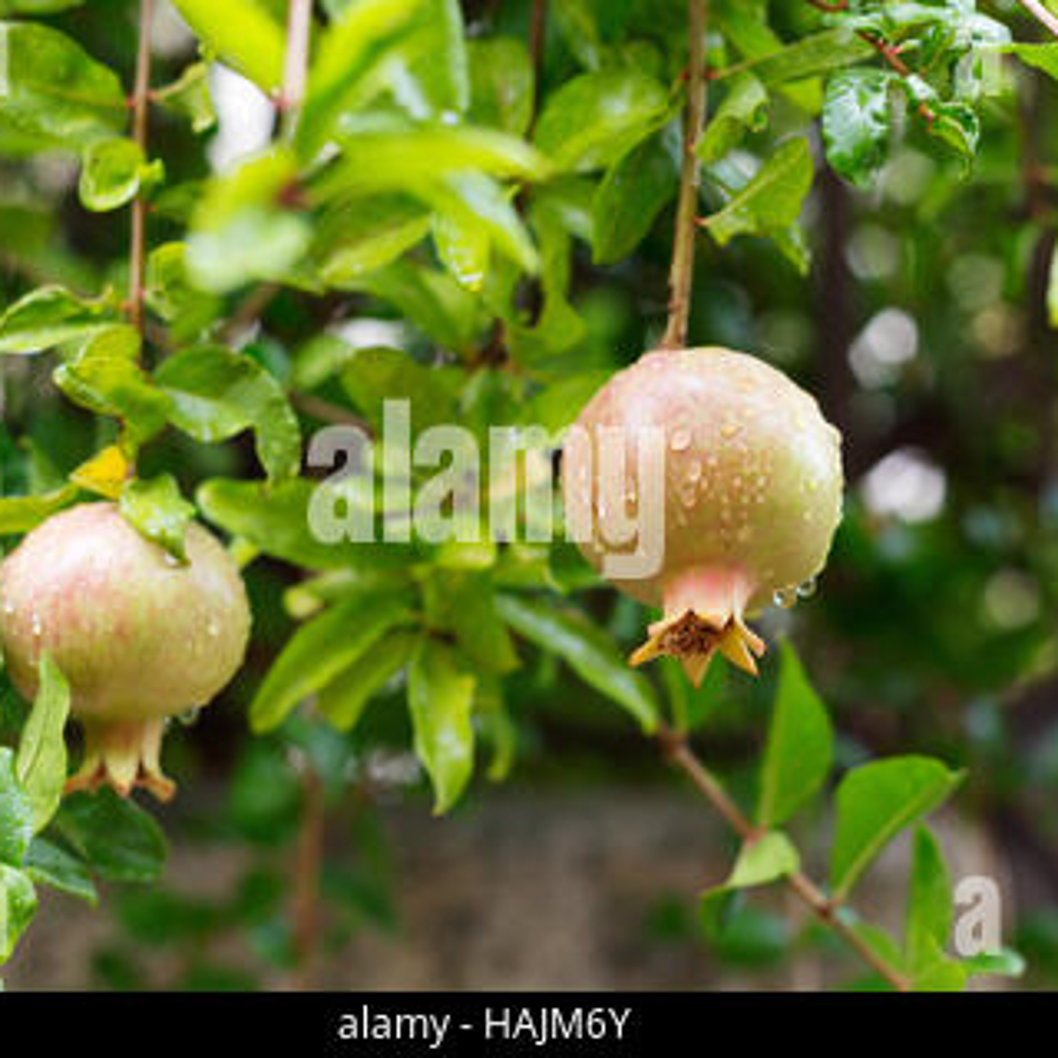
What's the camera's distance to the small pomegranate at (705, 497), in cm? Maybe 44.9 cm.
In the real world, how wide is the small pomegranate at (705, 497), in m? 0.055 m
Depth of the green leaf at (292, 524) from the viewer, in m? Looks like 0.530 m.
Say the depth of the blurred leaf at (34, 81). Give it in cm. The blurred leaf at (34, 81) sits about 50.4 cm away.
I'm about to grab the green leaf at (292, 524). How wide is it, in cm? It measures about 1.9 cm.
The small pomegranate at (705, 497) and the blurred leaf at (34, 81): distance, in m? Around 0.182 m.
